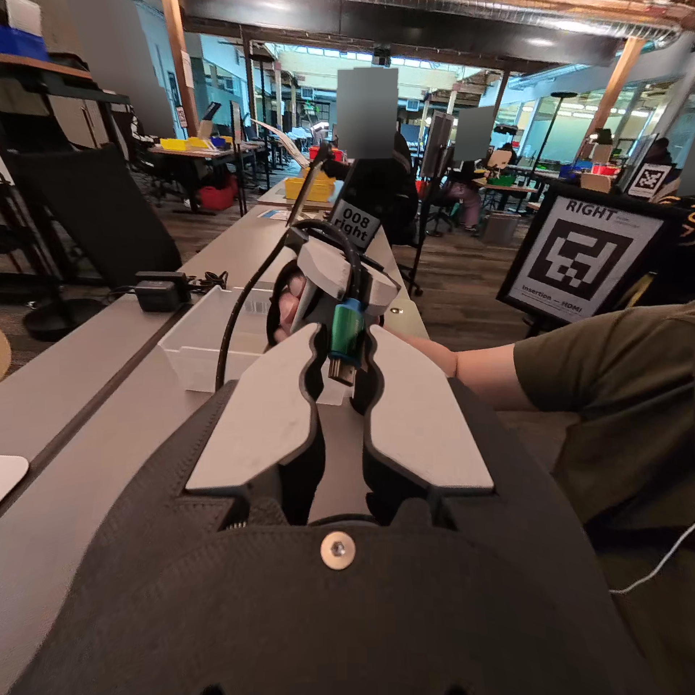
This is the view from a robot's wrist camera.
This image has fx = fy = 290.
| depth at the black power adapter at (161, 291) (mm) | 647 |
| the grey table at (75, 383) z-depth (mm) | 479 |
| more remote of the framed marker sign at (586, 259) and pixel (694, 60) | pixel (694, 60) |
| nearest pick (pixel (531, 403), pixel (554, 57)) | pixel (531, 403) |
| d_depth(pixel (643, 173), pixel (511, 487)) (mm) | 1848 |
